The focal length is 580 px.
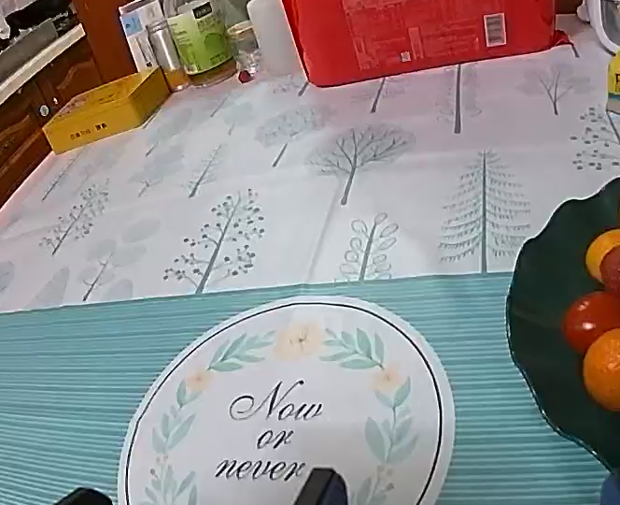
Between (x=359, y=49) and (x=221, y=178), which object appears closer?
(x=221, y=178)

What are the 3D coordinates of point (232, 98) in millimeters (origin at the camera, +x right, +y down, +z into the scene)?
(-105, -195, 712)

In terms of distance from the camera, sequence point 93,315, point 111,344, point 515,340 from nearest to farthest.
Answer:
point 515,340 → point 111,344 → point 93,315

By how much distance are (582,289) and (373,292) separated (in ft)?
0.426

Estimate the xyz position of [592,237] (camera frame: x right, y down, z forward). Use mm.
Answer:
(169, -12, 315)

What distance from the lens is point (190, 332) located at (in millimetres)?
393

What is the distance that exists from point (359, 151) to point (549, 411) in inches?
12.78

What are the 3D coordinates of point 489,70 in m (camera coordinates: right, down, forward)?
(0.181, -0.198, 0.568)

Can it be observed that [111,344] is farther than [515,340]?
Yes

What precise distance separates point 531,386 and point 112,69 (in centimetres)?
90.5

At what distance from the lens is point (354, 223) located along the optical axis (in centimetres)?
42.5

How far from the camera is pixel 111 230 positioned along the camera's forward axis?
0.550 m

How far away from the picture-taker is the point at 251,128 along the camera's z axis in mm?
616

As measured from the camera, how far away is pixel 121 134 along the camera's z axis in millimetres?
761

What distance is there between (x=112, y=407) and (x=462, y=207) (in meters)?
0.282

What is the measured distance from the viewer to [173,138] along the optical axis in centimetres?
67.5

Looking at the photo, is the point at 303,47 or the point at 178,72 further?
the point at 178,72

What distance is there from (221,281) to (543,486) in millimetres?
273

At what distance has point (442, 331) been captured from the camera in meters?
0.318

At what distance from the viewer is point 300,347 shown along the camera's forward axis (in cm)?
34.6

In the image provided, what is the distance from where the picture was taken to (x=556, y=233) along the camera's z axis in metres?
0.317

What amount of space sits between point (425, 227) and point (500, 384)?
14.6 centimetres

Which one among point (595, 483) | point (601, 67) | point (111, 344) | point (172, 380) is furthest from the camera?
point (601, 67)
